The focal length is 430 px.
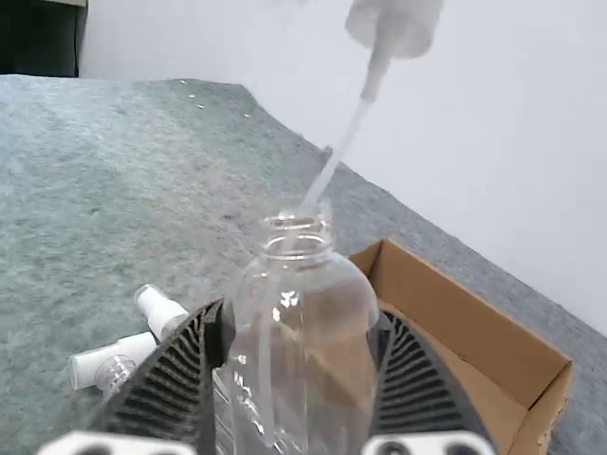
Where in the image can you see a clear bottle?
(299, 321)

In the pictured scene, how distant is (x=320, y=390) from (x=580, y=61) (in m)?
0.430

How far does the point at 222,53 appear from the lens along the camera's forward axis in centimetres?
74.2

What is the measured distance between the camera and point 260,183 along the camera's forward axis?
48.6cm

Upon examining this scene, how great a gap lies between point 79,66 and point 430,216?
100.4 centimetres

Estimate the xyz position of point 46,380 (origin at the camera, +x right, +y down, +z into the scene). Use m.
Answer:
(-0.142, 0.081, 0.229)

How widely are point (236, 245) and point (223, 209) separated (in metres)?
0.060

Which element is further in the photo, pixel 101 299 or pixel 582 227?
pixel 582 227

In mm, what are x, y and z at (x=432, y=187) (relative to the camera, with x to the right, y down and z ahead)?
(147, -51, 523)

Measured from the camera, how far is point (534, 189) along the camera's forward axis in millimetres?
448

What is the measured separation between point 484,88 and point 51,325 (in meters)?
0.451

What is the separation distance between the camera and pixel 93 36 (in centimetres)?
103.1

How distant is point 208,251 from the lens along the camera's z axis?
0.358m

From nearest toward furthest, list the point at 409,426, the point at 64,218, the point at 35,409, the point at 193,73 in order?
1. the point at 409,426
2. the point at 35,409
3. the point at 64,218
4. the point at 193,73

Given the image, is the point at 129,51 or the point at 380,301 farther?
the point at 129,51

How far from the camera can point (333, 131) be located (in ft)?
1.999

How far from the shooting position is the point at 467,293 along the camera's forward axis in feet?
1.044

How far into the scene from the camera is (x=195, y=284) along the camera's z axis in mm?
321
